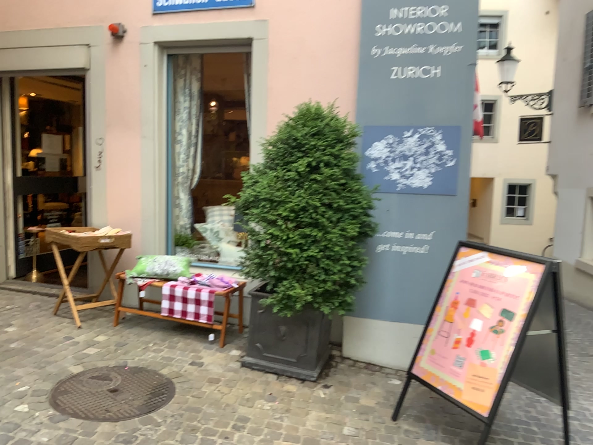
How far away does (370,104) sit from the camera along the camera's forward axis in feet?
12.3

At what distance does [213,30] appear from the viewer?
4.21 meters

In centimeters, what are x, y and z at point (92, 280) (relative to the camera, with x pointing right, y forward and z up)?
(-192, 476, -56)

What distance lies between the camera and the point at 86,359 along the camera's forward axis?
335 centimetres

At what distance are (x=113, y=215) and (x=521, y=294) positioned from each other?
3570mm

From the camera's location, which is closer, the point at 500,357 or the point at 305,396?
the point at 500,357

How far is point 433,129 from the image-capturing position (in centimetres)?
362

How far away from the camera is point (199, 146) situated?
4754 mm

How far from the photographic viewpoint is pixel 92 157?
16.3 feet

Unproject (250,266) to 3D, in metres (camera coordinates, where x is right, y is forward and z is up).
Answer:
(-0.29, 3.44, -0.30)

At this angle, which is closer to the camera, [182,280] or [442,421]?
[442,421]

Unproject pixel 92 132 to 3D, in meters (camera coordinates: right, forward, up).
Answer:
(-1.98, 4.91, 0.90)

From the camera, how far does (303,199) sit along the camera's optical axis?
9.82 feet

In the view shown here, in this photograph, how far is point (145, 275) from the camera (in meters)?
4.05

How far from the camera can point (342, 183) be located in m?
3.12

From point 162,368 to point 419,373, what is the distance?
5.51ft

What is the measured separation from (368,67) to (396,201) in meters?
1.05

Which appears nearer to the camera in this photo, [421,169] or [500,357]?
[500,357]

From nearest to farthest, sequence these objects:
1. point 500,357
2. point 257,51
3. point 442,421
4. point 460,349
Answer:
point 500,357, point 460,349, point 442,421, point 257,51

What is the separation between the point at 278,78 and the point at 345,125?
3.63ft

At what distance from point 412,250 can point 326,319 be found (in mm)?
849

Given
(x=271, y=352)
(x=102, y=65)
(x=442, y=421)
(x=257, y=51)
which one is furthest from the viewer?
(x=102, y=65)

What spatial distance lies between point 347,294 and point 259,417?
97 centimetres
